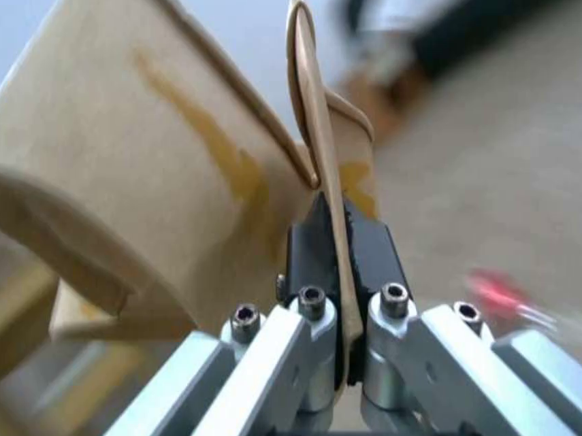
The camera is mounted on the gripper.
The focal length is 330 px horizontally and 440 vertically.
Operator: Let me know the depth of point (342, 54). Measure in m.
Robot: 2.71 meters
Operator: depth check: point (485, 109) vs point (438, 73), which is farther
Robot: Point (438, 73)
Operator: Quick one: how much further out is point (520, 94) than point (556, 143) (m)?
Robot: 0.37 meters
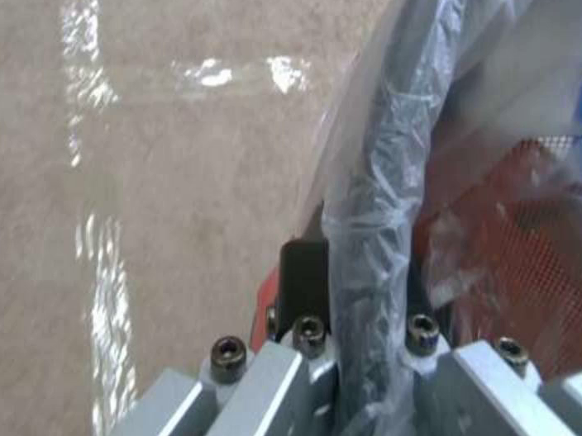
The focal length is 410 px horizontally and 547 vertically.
Operator: Let me know the depth of point (273, 161). Measure in m.
Robot: 0.51 meters
Operator: depth check: the bin located at (549, 267) vs point (201, 331), which is farther
Robot: Point (201, 331)
